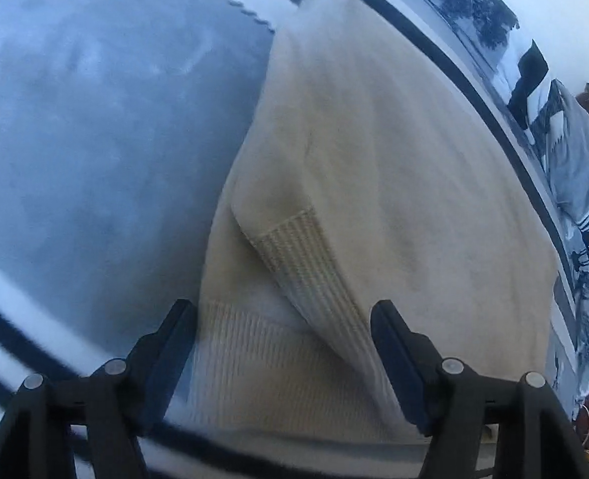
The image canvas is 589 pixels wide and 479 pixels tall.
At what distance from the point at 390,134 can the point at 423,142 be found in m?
0.037

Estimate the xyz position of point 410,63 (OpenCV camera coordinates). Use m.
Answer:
(0.097, -0.144, 0.210)

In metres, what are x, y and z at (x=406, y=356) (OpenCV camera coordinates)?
(0.032, 0.034, 0.079)

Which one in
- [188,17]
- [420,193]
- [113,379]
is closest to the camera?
[113,379]

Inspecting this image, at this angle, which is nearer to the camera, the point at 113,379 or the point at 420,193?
the point at 113,379

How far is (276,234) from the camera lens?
0.109 metres

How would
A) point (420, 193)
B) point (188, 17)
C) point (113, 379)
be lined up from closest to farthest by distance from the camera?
point (113, 379)
point (188, 17)
point (420, 193)

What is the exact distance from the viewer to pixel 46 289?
0.220 feet

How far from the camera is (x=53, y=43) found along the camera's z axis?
7.8cm

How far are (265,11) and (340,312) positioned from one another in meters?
0.186

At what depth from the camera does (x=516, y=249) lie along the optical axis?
262mm

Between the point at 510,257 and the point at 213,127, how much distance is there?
11.34 inches

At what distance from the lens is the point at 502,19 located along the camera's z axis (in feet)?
1.713

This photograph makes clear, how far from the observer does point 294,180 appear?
11.5 cm

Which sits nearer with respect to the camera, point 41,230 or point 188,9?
point 41,230

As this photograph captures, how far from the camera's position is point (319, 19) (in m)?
0.164

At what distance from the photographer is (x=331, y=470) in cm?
11.1

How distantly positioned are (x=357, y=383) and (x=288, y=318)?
1.80 inches

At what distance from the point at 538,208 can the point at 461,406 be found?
61.9cm

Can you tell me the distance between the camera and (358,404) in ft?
0.400

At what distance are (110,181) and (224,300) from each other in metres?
0.056

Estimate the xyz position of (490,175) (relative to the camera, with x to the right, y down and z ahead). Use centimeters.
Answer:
(19.5, -6.0, 25.4)

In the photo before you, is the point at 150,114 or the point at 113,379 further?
the point at 150,114
